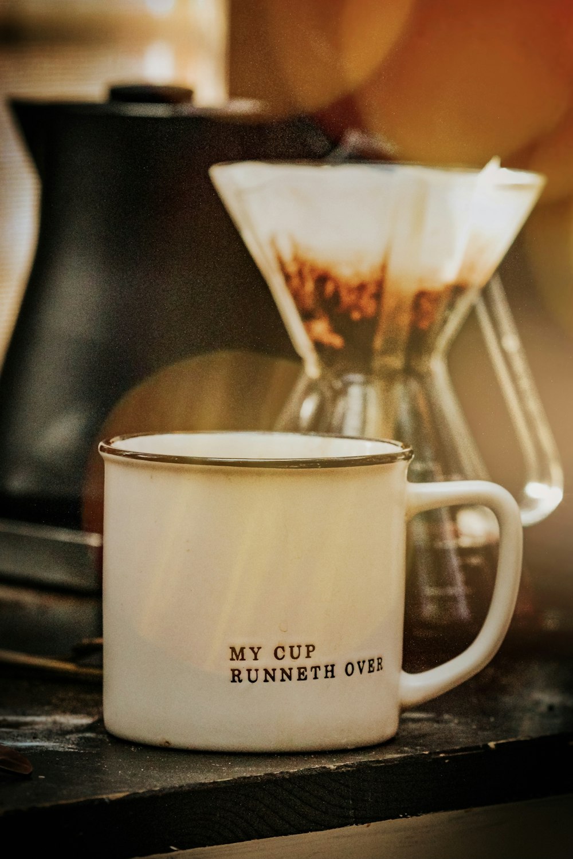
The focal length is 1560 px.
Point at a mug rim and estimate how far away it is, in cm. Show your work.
Pixel: (255, 463)
Edge pixels: (98, 448), (412, 455)
Span in pixels = sqrt((412 - 98)**2 + (455 - 448)**2) = 314 px
True span ~ 9.6 cm
Depth = focal length * true span / span in pixels = 1560 * 9.6 / 314 = 47.7 cm
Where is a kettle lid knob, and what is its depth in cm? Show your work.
Pixel: (150, 94)
Edge pixels: (109, 92), (192, 95)
Span in pixels = sqrt((192 - 109)**2 + (95 - 92)**2) = 83 px
True span ~ 3.3 cm
Depth = focal length * true span / span in pixels = 1560 * 3.3 / 83 = 62.0 cm
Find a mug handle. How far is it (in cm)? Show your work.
Pixel: (501, 588)
Edge pixels: (456, 685), (483, 480)
Span in pixels = sqrt((483 - 456)**2 + (685 - 480)**2) = 207 px
True span ~ 6.7 cm
Depth = focal length * true span / span in pixels = 1560 * 6.7 / 207 = 50.5 cm
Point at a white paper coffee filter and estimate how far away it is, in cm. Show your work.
Pixel: (375, 223)
Edge pixels: (238, 225), (524, 220)
Span in pixels = sqrt((524 - 238)**2 + (225 - 220)**2) = 286 px
True span ~ 10.6 cm
Depth = focal length * true span / span in pixels = 1560 * 10.6 / 286 = 57.8 cm
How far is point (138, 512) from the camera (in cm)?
48.5
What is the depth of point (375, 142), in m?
0.612
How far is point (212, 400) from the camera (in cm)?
60.6
